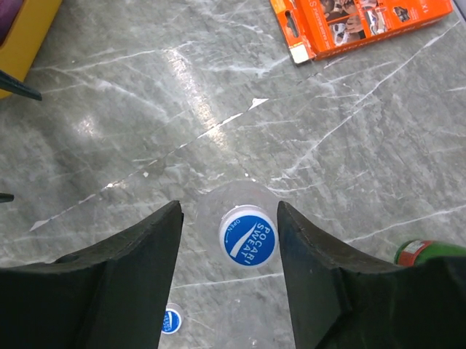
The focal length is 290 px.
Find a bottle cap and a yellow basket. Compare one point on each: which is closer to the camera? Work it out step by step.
Bottle cap: pixel (248, 235), depth ~ 13.7 cm
Yellow basket: pixel (31, 25), depth ~ 30.7 cm
Compare the depths: 13.7 < 30.7
Answer: bottle cap
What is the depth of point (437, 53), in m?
0.365
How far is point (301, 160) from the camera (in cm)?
35.3
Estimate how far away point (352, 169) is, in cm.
35.5
